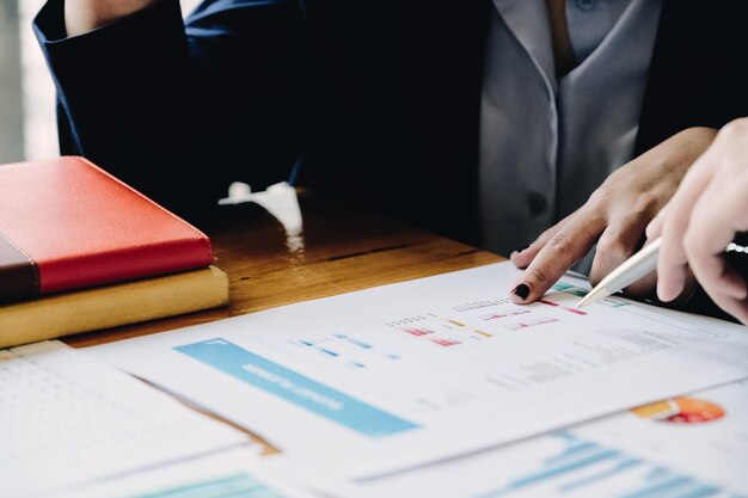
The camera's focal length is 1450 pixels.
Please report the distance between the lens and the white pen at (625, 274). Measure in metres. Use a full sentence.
The camera sees the white pen at (625, 274) at a depth of 0.67 metres.

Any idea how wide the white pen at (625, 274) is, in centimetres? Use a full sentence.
The white pen at (625, 274) is roughly 1 centimetre across.

